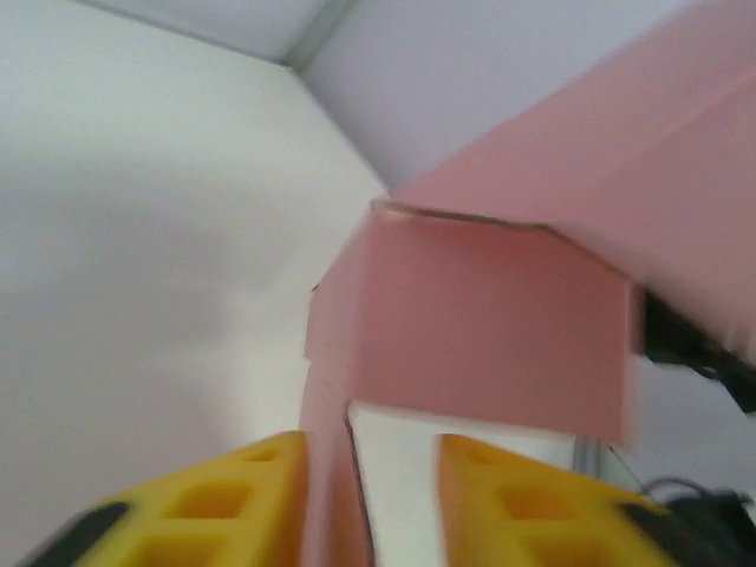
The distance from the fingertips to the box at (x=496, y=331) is 35 millimeters.
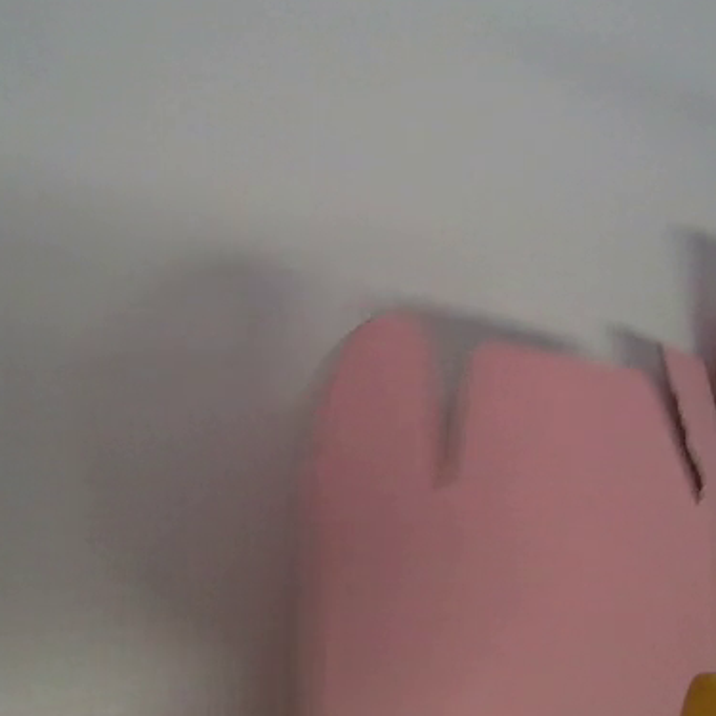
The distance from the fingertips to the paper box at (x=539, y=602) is 134 millimeters.
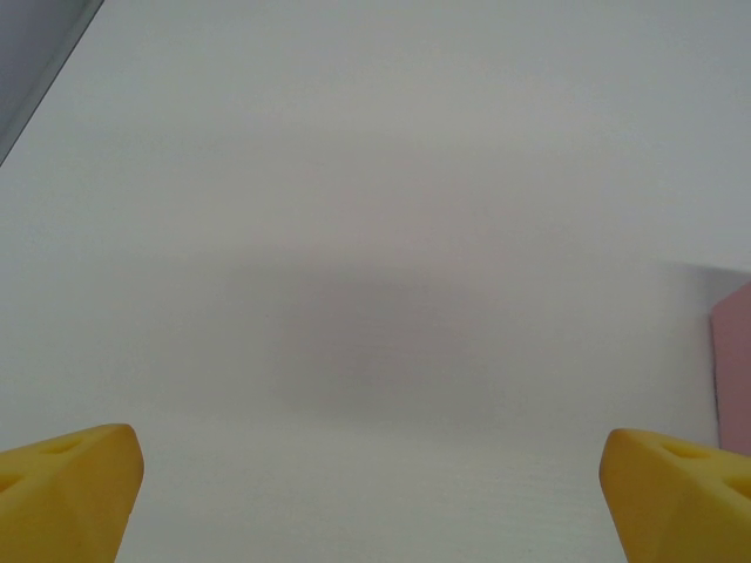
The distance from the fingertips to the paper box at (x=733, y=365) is 239 millimeters.
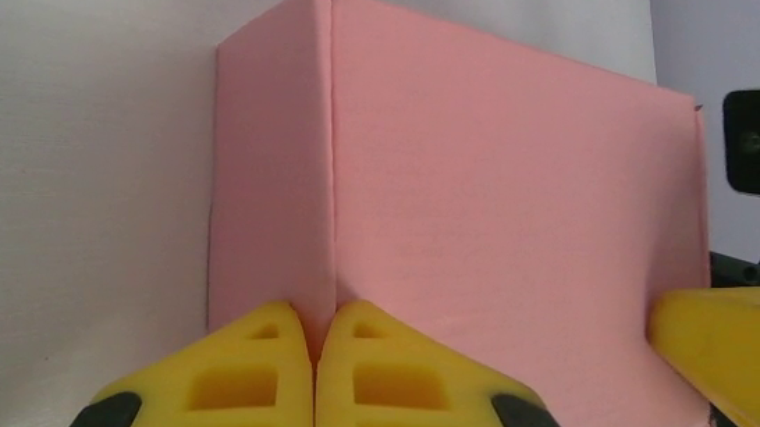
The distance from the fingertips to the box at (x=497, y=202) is 51 millimeters.
